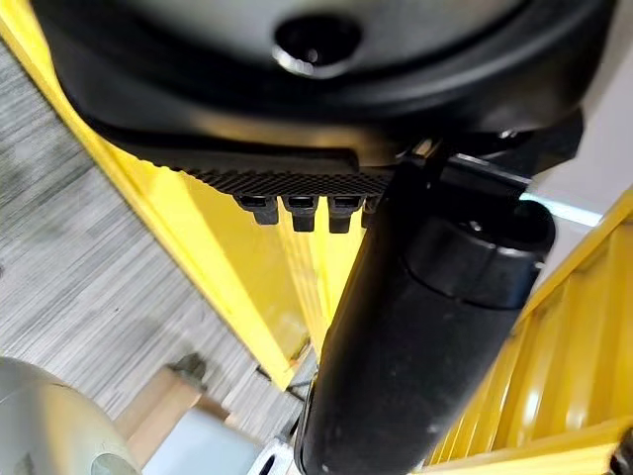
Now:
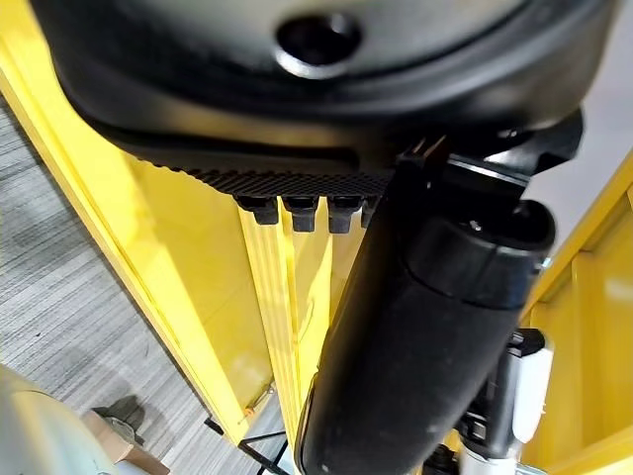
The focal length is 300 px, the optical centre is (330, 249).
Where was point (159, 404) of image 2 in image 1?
[217, 358]
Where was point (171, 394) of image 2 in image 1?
[226, 349]
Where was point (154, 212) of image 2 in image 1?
[200, 203]
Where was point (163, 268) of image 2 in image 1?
[212, 250]
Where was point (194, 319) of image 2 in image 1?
[241, 290]
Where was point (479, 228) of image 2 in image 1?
on the gripper
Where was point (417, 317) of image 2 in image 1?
on the gripper
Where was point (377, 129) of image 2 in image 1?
on the gripper
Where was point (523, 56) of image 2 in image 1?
on the gripper
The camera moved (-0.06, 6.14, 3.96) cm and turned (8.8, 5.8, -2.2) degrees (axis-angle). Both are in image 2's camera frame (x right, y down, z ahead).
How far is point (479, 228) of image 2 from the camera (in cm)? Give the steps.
In image 1: it moves with the camera, so can't triangulate
Estimated depth ≈ 5.4 cm
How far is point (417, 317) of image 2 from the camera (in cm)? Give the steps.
In image 1: it moves with the camera, so can't triangulate
Estimated depth ≈ 6.0 cm
